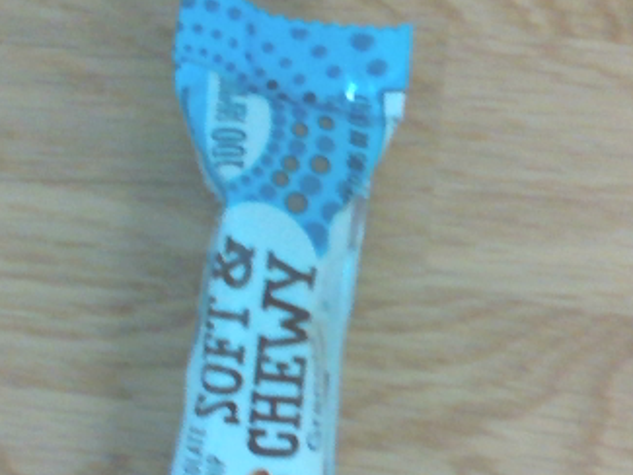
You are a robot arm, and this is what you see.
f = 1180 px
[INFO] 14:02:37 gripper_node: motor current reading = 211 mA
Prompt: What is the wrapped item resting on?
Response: It is resting on a light brown surface with a wood-grain pattern.

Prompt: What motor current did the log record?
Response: The log recorded a motor current of 211 mA.

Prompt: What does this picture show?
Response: A blue and white wrapped snack bar labelled "Soft & Chewy" lies on a surface with a light wood grain, with its lower end out of frame.

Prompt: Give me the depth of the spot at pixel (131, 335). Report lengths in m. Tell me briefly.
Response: It's roughly 0.215 m from the lens.

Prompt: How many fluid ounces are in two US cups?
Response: 16 fluid ounces

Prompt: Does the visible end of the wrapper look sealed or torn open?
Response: The visible end of the wrapper looks sealed.

